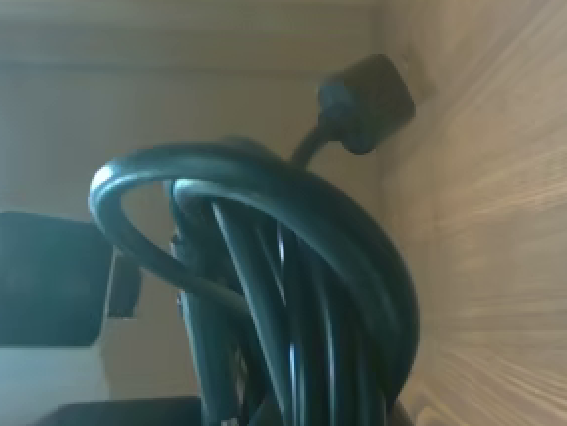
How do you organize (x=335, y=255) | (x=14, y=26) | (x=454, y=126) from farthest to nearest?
(x=14, y=26) → (x=454, y=126) → (x=335, y=255)

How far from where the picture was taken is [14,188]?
0.964 metres

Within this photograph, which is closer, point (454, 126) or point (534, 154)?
point (534, 154)

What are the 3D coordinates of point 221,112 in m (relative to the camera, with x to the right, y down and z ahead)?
(-0.089, -0.150, 0.970)

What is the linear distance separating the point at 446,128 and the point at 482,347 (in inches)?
8.75

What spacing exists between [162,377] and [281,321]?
2.926ft

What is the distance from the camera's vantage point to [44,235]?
21.3 centimetres

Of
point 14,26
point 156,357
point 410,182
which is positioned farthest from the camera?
point 14,26

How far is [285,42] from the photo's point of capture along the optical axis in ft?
3.215

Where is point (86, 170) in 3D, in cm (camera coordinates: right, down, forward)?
(-28.4, -6.3, 96.4)

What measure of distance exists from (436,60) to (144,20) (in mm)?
497

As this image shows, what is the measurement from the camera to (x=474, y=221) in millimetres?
582

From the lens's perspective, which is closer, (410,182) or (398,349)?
(398,349)

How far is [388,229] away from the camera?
35.81 inches

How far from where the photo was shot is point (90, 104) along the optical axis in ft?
3.211

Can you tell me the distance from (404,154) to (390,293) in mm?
749

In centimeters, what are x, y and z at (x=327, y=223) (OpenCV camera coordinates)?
(0.6, 0.1, 8.3)

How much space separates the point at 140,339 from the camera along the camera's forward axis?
3.032 feet

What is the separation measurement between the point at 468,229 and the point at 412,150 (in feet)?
0.671

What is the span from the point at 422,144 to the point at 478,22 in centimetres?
20.7

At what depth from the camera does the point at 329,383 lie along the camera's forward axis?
81 millimetres

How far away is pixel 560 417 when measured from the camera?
43.5cm

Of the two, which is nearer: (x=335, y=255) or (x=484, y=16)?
(x=335, y=255)
